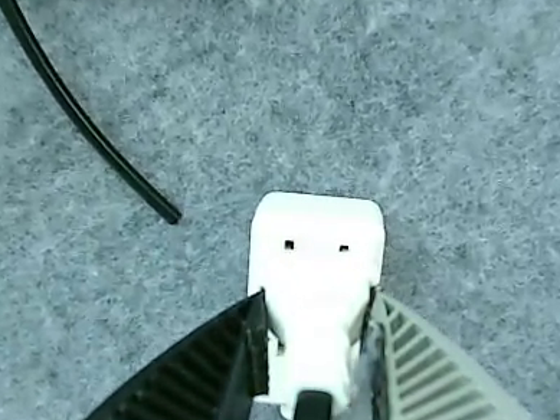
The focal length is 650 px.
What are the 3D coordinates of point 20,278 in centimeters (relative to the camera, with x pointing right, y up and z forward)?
(-6.9, -1.8, 17.7)

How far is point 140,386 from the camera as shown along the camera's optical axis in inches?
4.05

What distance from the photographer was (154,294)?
0.173 metres

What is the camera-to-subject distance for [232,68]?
6.21 inches

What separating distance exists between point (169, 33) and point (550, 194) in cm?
9.9

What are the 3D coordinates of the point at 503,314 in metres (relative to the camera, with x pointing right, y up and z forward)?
(0.056, -0.026, 0.161)

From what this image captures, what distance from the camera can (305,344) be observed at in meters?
0.126

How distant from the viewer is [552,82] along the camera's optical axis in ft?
0.488

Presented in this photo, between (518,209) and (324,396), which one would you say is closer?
(324,396)

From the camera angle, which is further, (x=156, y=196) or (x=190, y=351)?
(x=156, y=196)

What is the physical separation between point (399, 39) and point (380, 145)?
25 mm

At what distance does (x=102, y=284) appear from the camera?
0.174 m

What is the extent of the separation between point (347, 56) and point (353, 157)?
0.024m

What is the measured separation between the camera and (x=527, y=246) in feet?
0.515

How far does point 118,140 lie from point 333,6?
2.44 inches

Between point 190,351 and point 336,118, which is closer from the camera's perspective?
point 190,351

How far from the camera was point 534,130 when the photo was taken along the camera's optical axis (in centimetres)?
15.1

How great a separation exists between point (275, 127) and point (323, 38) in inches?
0.94

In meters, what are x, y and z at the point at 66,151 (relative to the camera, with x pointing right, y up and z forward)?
(-0.054, 0.015, 0.168)

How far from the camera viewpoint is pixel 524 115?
151mm

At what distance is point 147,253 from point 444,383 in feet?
0.304
